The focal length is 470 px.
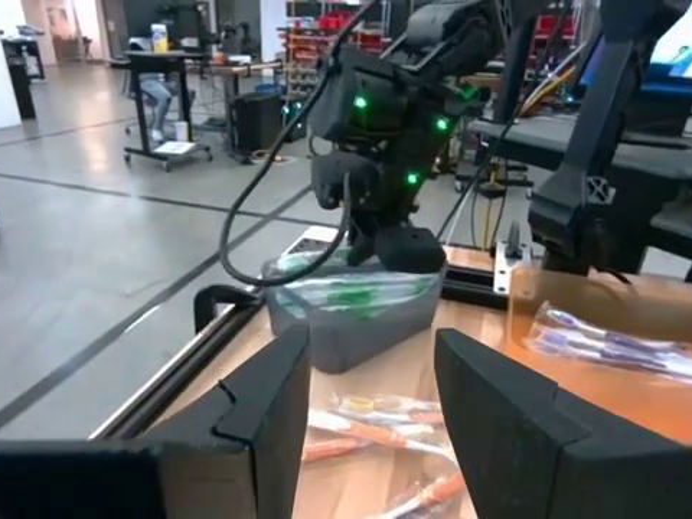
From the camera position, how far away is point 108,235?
9.333 ft

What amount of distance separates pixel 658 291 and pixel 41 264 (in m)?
2.812

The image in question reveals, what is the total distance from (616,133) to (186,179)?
12.341ft

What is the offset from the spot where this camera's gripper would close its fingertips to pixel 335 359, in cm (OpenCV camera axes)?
(-1.8, 8.4, 37.3)

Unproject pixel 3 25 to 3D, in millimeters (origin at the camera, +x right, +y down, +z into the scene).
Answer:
(-3538, -2419, 4681)

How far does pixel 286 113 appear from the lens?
185.60 inches

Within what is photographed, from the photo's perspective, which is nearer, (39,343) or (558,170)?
(558,170)

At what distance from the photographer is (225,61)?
4402 mm

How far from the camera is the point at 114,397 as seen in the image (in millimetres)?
1647

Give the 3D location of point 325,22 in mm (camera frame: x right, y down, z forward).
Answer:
(-227, -2530, 4980)

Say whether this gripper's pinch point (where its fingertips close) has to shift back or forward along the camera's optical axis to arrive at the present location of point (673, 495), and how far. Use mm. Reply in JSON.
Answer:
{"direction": "back", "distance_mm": 67}

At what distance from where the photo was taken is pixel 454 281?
0.650 meters

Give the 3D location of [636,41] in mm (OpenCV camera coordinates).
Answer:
(309, -233, 504)

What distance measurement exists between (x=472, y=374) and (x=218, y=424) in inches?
1.80

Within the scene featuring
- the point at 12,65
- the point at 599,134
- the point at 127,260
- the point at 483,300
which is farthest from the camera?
the point at 12,65

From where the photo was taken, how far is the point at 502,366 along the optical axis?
0.084 meters

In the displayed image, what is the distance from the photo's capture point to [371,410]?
0.432 meters

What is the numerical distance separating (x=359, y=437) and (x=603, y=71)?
47.8 centimetres

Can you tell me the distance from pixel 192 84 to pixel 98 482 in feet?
17.791

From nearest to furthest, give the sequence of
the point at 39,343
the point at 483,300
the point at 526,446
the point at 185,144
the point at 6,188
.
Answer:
the point at 526,446, the point at 483,300, the point at 39,343, the point at 6,188, the point at 185,144

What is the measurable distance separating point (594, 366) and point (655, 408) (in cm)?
6.4

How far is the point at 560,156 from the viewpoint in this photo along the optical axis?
2.942 ft

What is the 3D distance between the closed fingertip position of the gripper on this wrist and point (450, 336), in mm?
19

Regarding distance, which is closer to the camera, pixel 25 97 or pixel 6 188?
pixel 6 188

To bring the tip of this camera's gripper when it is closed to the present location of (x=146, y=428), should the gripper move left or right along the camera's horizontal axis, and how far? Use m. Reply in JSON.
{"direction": "left", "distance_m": 0.186}

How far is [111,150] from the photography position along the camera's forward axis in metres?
4.591

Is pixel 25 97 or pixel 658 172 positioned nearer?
pixel 658 172
